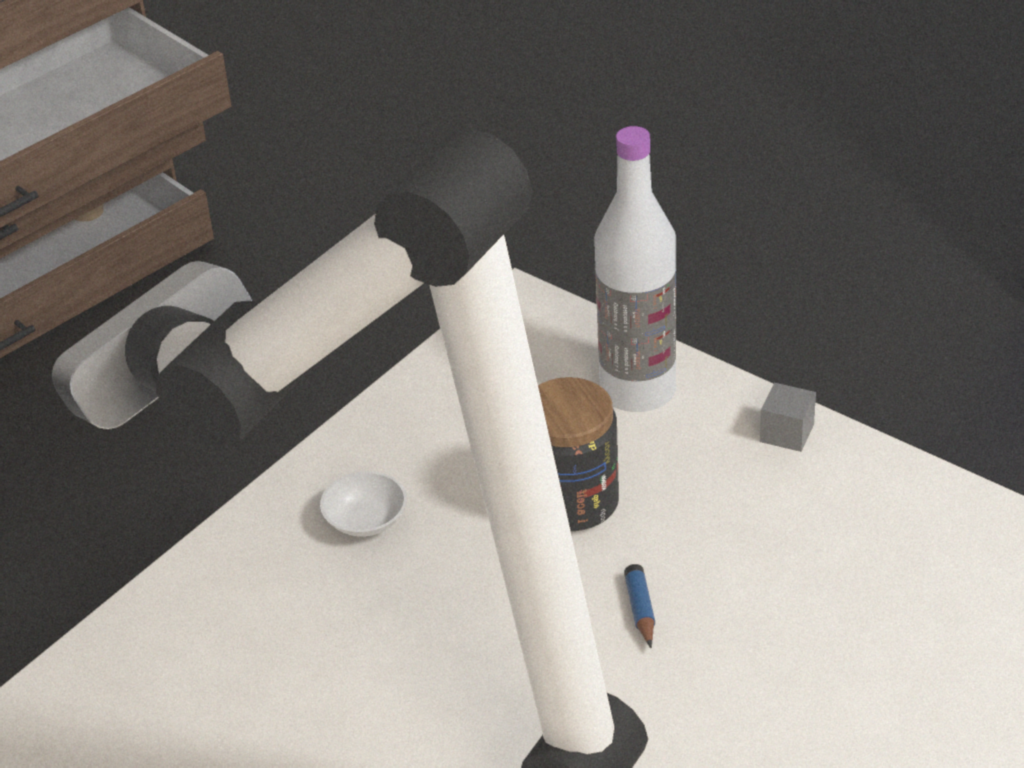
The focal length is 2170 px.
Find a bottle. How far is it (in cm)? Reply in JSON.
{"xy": [636, 286], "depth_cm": 202.7}
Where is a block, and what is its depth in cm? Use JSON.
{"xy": [787, 417], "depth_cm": 205.4}
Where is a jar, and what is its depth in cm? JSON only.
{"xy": [583, 448], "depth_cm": 194.1}
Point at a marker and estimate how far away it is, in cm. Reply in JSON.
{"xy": [640, 601], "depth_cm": 191.4}
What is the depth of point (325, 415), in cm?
306.8
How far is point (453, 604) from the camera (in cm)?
194.8
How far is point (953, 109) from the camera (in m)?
3.56
